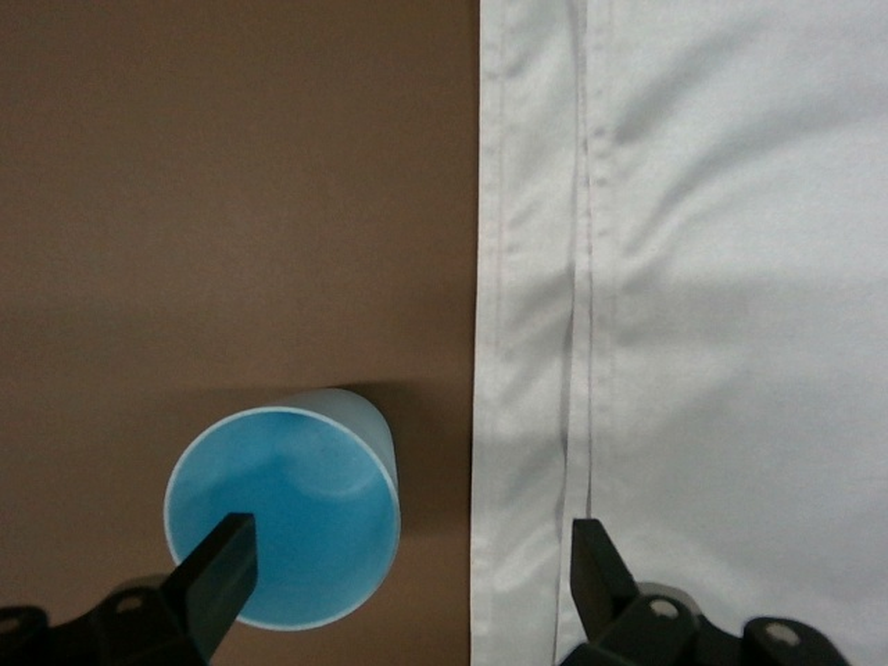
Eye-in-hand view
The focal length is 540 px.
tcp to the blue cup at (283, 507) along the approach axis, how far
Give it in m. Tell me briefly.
About 0.07 metres, forward only.
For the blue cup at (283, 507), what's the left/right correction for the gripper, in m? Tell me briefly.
0.06 metres to the left.
